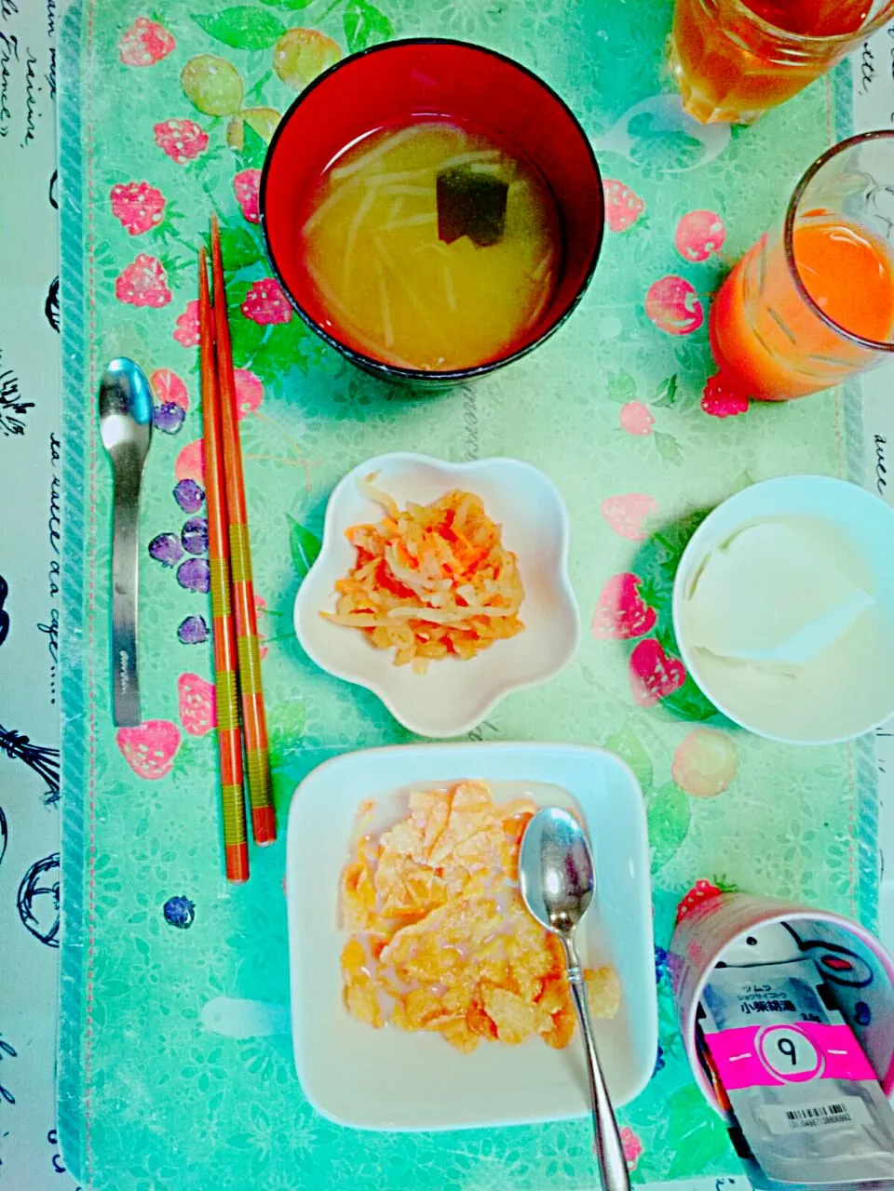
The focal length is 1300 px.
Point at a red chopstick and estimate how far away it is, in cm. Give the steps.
Pixel: (223, 602)
Opposite edges: (199, 254), (237, 878)
Size in pixels = √((237 − 199)² + (878 − 254)²) = 625 px
Real size ≈ 22.0 cm
Distance = focal length × real size ÷ size in pixels = 1300 × 22.0 ÷ 625 = 45.8 cm
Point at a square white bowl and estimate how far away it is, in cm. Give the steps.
Pixel: (429, 1062)
Opposite edges: (383, 1130), (558, 747)
Size in pixels = √((558 − 383)² + (1130 − 747)²) = 421 px
Real size ≈ 14.1 cm
Distance = focal length × real size ÷ size in pixels = 1300 × 14.1 ÷ 421 = 43.5 cm
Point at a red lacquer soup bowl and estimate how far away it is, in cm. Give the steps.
Pixel: (429, 99)
Opposite edges: (267, 158), (601, 180)
Size in pixels = √((601 − 267)² + (180 − 158)²) = 335 px
Real size ≈ 11.0 cm
Distance = focal length × real size ÷ size in pixels = 1300 × 11.0 ÷ 335 = 42.7 cm
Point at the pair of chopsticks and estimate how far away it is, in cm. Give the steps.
Pixel: (233, 587)
Opposite edges: (213, 220), (247, 878)
Size in pixels = √((247 − 213)² + (878 − 220)²) = 659 px
Real size ≈ 23.3 cm
Distance = focal length × real size ÷ size in pixels = 1300 × 23.3 ÷ 659 = 46.0 cm
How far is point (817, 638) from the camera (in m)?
0.45
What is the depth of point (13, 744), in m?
0.46
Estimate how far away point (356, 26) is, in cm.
47.6
